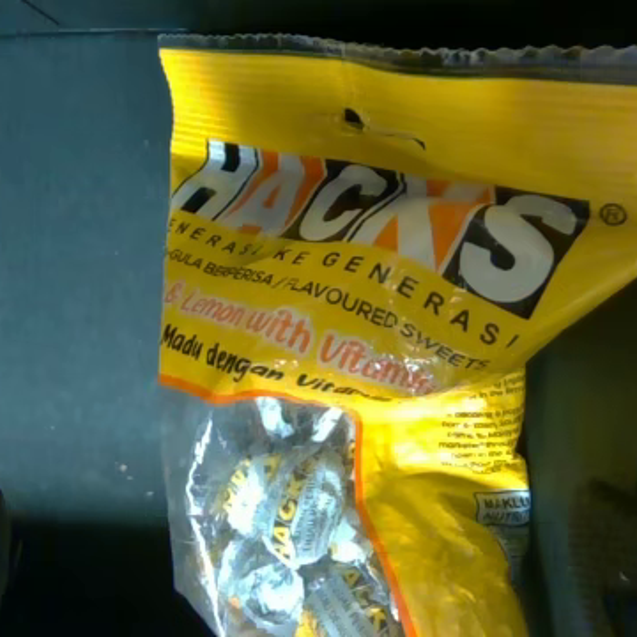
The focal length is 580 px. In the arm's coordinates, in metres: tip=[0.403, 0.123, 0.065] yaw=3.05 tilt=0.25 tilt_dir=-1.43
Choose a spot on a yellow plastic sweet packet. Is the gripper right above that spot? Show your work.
Yellow plastic sweet packet: at (429, 195)
Where the gripper would land: (286, 463)
Offset right in the picture ≈ 0.026 m
Offset up in the picture ≈ 0.055 m
Picture right, in the arm's axes = (cos(yaw), sin(yaw)) = (cos(3.05), sin(3.05)) = (-0.996, 0.091)
Picture up, in the arm's axes = (-sin(yaw), cos(yaw)) = (-0.091, -0.996)
Move = offset right × picture right + offset up × picture up = 0.026 × (-0.996, 0.091) + 0.055 × (-0.091, -0.996) = (-0.031, -0.052) m
Target = tip + move = (0.403, 0.123) + (-0.031, -0.052) = (0.372, 0.071) m
Distance to move = √((-0.031)² + (-0.052)²) = 0.061 m
Lined up (within 0.02 m)? 0.061 ≥ 0.02, so no
